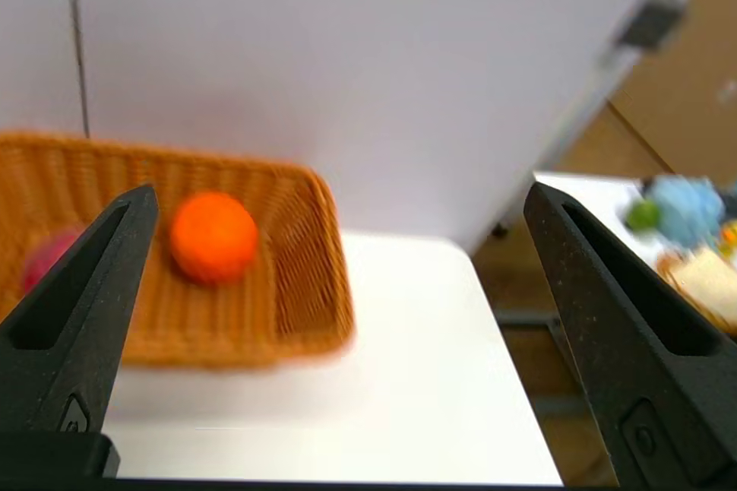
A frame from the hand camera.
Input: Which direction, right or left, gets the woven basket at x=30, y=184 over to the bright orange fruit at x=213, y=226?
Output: Right.
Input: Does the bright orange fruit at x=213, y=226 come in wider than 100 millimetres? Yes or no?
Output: No.
